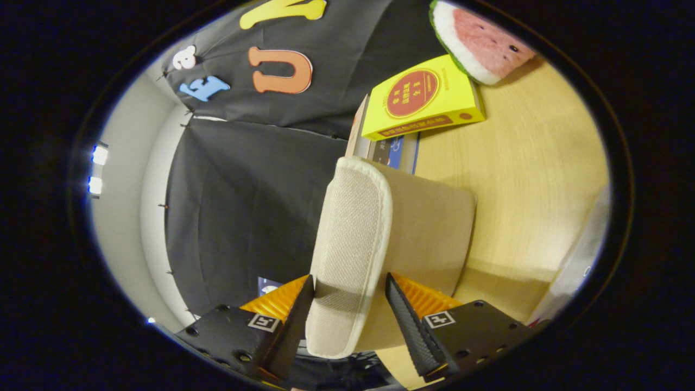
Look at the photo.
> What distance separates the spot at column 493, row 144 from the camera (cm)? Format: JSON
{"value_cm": 15.8}
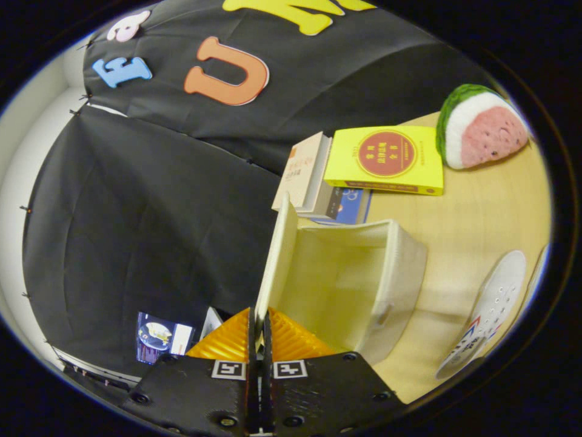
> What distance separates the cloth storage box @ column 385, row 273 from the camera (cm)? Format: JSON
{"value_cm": 20.2}
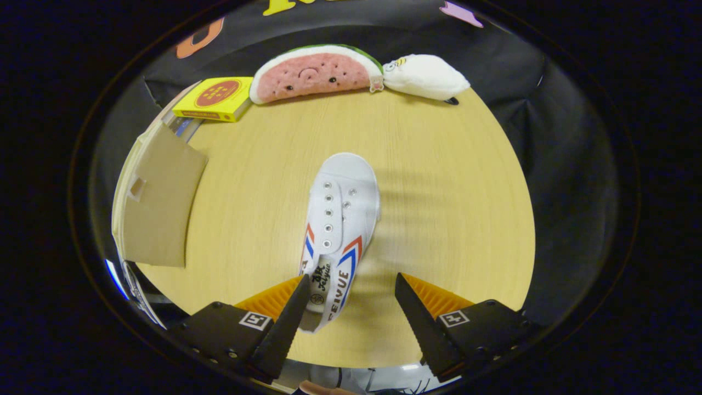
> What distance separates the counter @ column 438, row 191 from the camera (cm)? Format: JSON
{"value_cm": 24.8}
